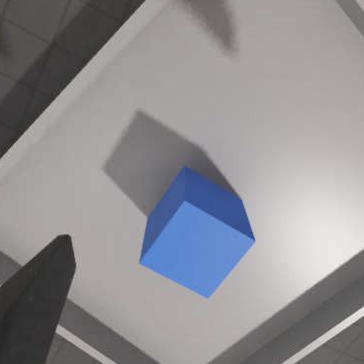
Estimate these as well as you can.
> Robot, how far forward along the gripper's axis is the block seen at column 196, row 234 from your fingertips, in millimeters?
34
